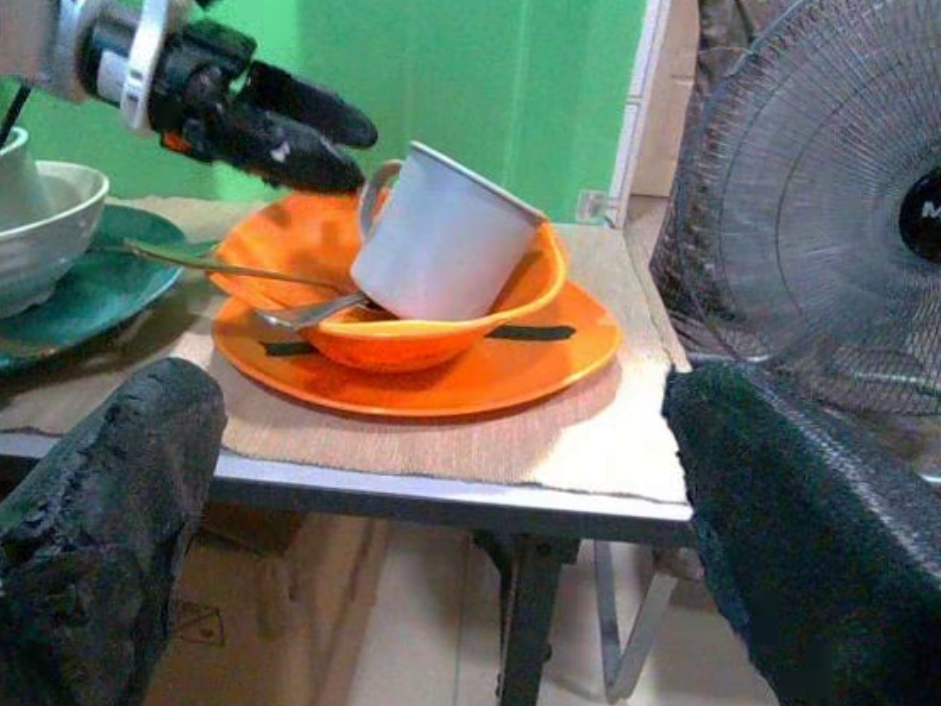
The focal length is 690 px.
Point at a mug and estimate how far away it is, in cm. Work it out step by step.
Pixel: (451, 236)
Edge pixels: (389, 311), (473, 173)
Span in the image = √((473 - 389)² + (311 - 173)²) = 162 px
Actual span ≈ 8.2 cm
Depth = focal length × actual span / span in the image = 690 × 8.2 / 162 = 34.9 cm
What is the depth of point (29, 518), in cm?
6.2
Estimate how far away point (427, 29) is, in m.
0.534
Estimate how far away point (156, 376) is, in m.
0.086
